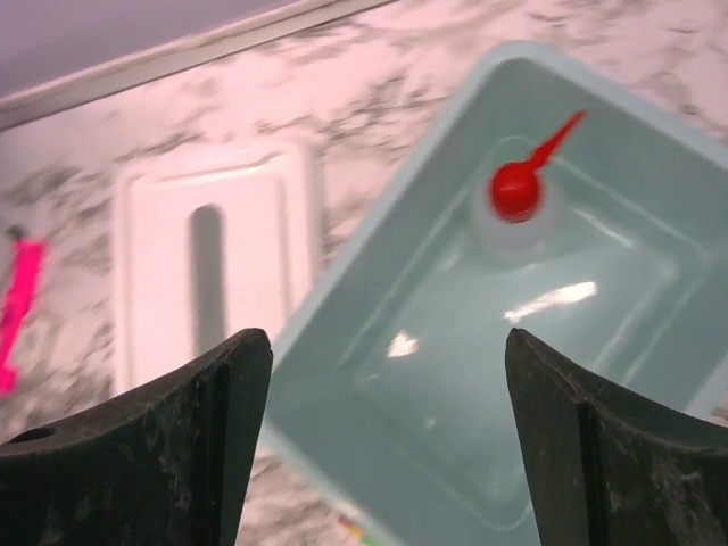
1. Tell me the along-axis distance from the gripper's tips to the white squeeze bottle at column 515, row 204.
13.3 cm.
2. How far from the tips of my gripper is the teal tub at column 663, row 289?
31.5 cm.
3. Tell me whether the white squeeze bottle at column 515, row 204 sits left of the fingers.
Nope.
